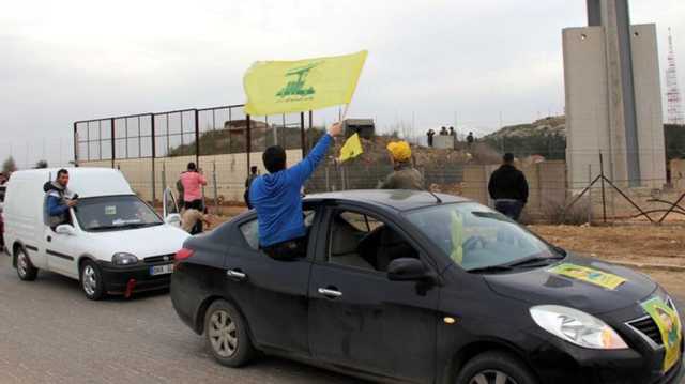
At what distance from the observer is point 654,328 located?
3.79m

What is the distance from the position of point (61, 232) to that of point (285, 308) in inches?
226

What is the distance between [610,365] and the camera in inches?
139

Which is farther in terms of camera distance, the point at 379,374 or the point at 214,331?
the point at 214,331

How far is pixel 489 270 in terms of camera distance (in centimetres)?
426

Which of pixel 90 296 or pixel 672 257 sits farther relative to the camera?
pixel 672 257

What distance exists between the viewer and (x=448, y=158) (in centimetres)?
3738

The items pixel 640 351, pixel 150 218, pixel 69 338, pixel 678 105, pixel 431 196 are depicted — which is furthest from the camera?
pixel 678 105

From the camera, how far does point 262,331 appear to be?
5.30m

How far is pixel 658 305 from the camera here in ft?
13.2

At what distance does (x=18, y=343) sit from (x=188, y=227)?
7.27m

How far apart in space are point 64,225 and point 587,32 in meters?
20.0

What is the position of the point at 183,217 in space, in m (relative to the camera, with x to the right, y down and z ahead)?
(-3.48, 0.56, 14.09)

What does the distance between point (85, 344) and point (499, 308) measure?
4.57 m

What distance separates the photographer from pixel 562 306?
373 centimetres

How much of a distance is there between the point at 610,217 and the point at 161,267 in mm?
14551

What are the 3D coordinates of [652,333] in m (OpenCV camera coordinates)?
(1.81, 0.83, 3.75)

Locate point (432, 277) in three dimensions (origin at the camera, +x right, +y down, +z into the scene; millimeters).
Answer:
(589, 558, 4188)

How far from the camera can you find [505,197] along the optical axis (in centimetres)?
1069

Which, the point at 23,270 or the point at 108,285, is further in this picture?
the point at 23,270

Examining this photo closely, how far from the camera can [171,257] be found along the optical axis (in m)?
8.94

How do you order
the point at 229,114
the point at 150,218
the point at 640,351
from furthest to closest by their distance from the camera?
1. the point at 229,114
2. the point at 150,218
3. the point at 640,351

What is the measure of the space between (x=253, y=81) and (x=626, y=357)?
8.91 m
